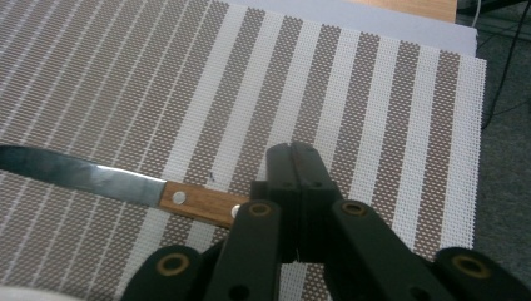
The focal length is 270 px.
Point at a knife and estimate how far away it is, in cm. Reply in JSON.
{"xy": [198, 203], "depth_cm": 11.9}
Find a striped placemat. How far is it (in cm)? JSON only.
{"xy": [157, 88], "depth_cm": 14.7}
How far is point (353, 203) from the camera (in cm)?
7.4
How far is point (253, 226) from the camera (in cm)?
6.5
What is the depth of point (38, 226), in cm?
12.7
